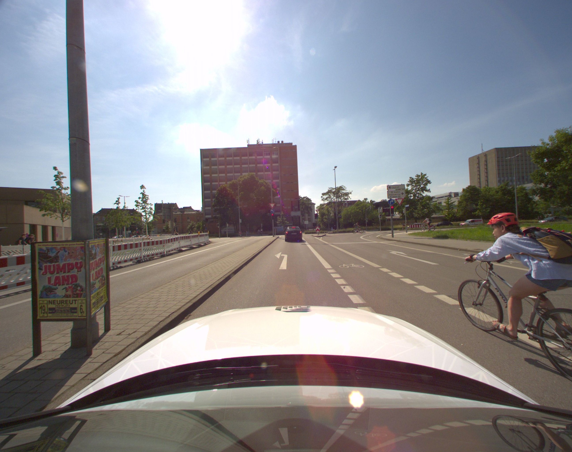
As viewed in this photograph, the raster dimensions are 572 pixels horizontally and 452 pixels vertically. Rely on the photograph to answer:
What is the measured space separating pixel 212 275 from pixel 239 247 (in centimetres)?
1023

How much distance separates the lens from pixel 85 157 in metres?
2.62

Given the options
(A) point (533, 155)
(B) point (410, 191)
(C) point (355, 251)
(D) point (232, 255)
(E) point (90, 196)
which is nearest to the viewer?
(E) point (90, 196)

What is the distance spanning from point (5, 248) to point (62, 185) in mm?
9646

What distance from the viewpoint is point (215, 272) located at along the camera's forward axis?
259 inches

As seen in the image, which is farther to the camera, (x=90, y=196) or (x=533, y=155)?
(x=533, y=155)

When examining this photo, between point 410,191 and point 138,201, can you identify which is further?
point 410,191

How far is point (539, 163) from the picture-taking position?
22.1 m

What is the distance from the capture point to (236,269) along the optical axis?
7107mm

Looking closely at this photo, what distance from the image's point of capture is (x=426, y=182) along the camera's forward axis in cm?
5903

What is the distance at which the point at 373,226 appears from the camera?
201ft

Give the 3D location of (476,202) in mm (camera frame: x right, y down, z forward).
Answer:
(52306, -6266, 60077)

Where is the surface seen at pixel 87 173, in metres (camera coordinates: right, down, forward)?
(-2.53, -0.63, 2.67)

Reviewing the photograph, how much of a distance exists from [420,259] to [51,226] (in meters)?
38.6

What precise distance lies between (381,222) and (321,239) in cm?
4941

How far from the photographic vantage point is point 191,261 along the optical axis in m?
10.0

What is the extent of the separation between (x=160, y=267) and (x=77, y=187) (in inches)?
288

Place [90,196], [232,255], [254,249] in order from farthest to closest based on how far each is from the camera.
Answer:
[254,249]
[232,255]
[90,196]

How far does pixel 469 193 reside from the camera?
62.0m

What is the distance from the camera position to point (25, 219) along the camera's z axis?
19.9m

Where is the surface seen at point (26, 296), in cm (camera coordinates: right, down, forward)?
(-685, 185, 557)

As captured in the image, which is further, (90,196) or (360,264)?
(360,264)

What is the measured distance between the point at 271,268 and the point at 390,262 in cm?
468
